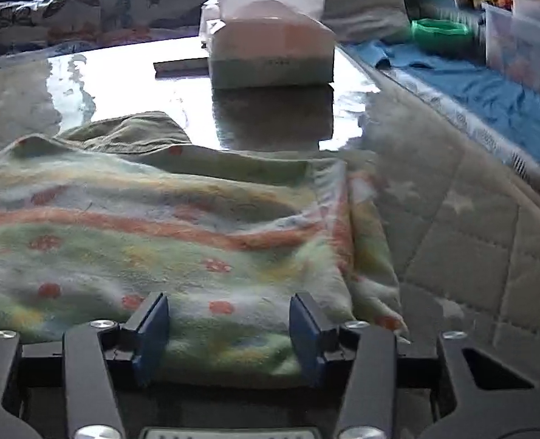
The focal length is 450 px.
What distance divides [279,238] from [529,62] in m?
1.53

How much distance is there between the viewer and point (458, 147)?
0.32 m

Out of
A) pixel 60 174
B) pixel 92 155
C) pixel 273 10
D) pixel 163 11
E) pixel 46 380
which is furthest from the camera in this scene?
pixel 163 11

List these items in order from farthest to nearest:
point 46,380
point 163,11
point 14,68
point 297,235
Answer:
point 163,11
point 14,68
point 297,235
point 46,380

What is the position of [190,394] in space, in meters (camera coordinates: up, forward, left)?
(-0.064, 0.155, 0.028)

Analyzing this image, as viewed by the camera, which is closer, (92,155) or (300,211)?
(300,211)

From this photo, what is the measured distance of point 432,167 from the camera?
0.965 ft

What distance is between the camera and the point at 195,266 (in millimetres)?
190

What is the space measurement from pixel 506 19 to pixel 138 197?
5.300 feet

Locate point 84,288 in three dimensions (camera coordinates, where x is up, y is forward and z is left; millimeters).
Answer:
(-29, 169, 74)

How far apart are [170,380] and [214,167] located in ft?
0.45

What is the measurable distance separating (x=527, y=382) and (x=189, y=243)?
0.514 ft

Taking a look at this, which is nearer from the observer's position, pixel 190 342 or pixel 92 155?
pixel 190 342

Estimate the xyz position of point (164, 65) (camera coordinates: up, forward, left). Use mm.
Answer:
(173, 477, 117)

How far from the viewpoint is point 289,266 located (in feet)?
0.62

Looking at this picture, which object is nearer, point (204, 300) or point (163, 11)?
point (204, 300)

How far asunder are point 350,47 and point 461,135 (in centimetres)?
154.8

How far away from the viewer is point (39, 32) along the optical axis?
162.9 cm

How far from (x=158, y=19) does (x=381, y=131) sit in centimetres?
170.3

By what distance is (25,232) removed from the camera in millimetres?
194

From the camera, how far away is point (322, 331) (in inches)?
4.01

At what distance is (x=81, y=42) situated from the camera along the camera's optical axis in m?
1.67

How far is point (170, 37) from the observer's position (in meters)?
1.73
